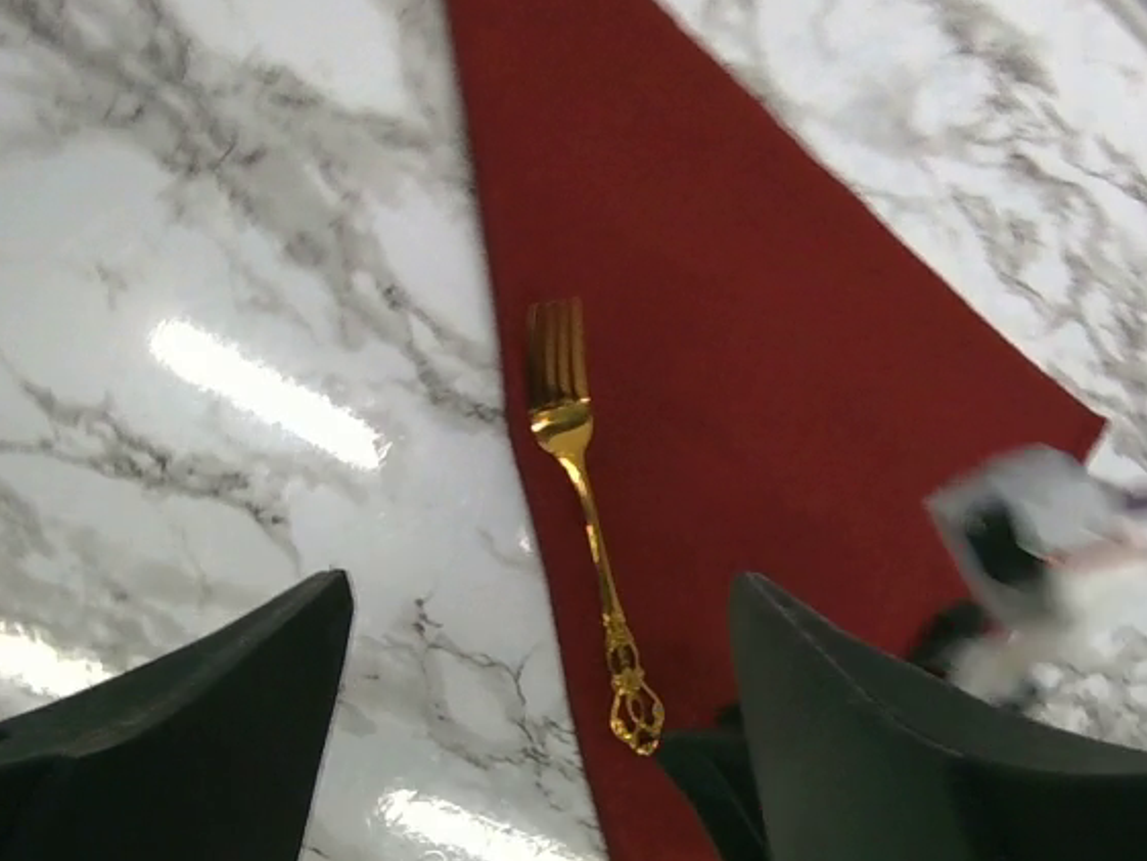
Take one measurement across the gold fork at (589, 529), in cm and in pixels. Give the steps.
True size ≈ 20.0 cm
Opposite edges: (543, 302), (634, 751)
Size in pixels = sqrt((634 - 543)^2 + (751 - 302)^2) = 458 px
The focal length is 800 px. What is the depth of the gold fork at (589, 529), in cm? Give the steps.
Depth = focal length * true size / size in pixels = 800 * 20.0 / 458 = 34.9 cm
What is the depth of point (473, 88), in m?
0.336
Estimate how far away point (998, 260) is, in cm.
44.0
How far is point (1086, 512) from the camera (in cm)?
21.1
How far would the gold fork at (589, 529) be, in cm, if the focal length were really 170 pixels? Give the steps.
Depth = focal length * true size / size in pixels = 170 * 20.0 / 458 = 7.4 cm
